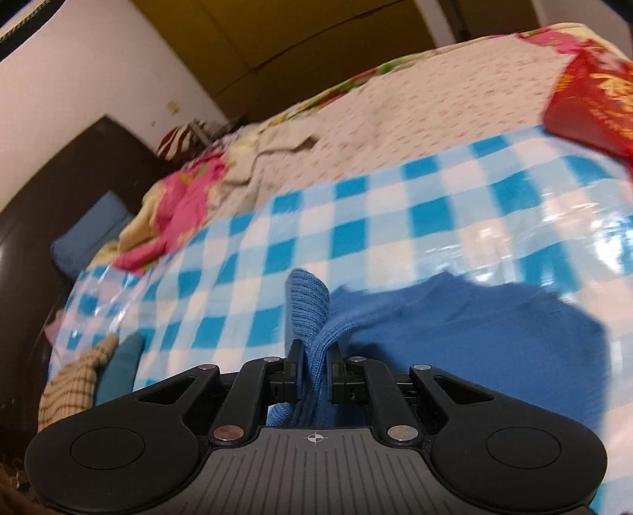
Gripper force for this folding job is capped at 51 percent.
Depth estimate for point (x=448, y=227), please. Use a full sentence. Looking through the camera, point (x=448, y=227) is about 31.6 cm away.
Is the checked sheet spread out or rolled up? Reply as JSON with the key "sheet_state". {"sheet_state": "spread out"}
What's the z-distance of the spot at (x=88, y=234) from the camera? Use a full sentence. The distance between the lens and the spot at (x=88, y=234) is 84.4 cm.
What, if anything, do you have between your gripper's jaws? A raised part of a blue knitted garment is between the jaws.
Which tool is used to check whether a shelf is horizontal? A spirit level
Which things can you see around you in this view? I can see a blue knitted garment, a checked plastic sheet, a red shiny packet, some folded cloths, a pink and yellow bundle of fabric and a dark panel by a pale wall.
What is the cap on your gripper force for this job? The gripper force is capped at 51 percent.
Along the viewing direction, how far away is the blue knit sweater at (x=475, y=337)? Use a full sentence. From the lens, the blue knit sweater at (x=475, y=337) is about 21.3 cm away.
